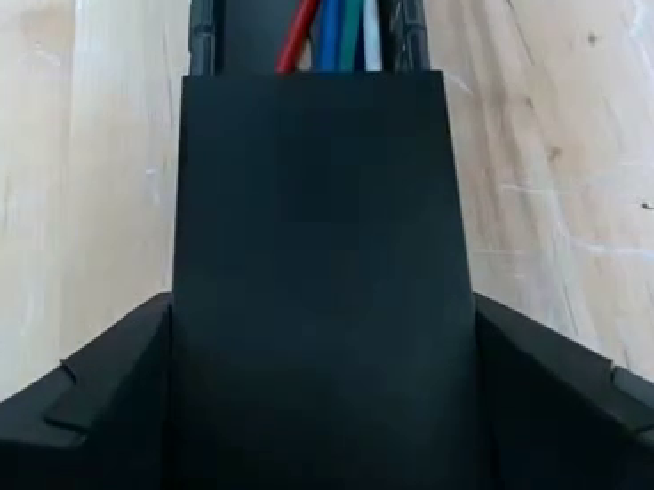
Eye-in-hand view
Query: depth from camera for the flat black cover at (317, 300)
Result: About 9.5 centimetres.
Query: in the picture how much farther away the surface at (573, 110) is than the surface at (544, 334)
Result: About 7.5 centimetres.
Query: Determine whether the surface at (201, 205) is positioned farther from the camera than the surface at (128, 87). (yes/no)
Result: No.
